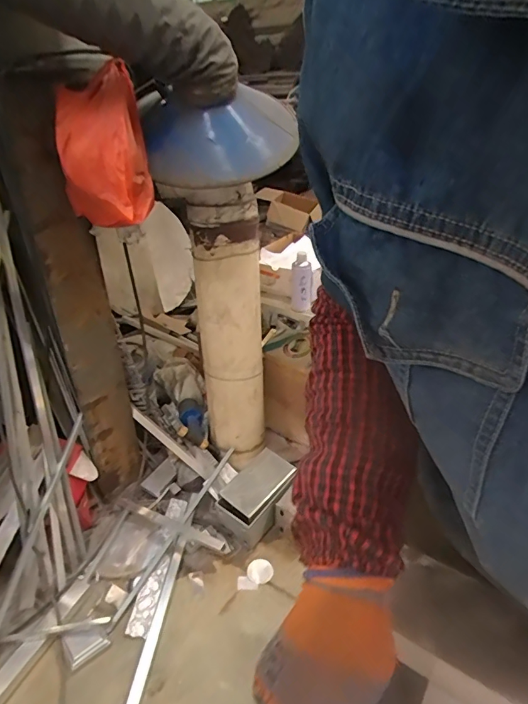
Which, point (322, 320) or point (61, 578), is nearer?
point (322, 320)

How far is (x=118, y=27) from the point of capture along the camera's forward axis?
2.808ft

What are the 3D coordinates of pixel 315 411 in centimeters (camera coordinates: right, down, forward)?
(4.7, 5.4, 40.5)

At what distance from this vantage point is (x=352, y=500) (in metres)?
0.341

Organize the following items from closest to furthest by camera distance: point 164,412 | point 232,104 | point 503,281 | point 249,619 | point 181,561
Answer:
point 503,281, point 232,104, point 249,619, point 181,561, point 164,412

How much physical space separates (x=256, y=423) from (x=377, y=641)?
1294mm

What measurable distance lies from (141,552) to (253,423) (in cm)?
53.0

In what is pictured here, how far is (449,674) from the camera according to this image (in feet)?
1.371

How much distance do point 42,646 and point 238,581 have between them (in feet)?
1.703

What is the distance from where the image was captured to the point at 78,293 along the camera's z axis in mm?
1224

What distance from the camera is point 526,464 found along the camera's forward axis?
0.198 meters

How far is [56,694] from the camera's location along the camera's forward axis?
3.502 feet

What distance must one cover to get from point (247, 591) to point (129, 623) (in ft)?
1.061

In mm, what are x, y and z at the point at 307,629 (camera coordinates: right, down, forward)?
(29, 186, 301)

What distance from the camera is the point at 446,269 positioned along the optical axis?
21.2 centimetres

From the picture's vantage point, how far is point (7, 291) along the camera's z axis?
1.355 metres

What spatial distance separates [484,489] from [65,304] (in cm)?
116.5

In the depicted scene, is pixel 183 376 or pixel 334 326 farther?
pixel 183 376

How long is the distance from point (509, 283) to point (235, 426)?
1374 mm

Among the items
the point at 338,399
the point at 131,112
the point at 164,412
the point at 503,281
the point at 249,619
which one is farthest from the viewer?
the point at 164,412

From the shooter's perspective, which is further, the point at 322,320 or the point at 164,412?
the point at 164,412

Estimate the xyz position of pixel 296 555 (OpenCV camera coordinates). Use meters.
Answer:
(0.098, 0.615, 1.353)

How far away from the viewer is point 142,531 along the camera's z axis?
1415 mm
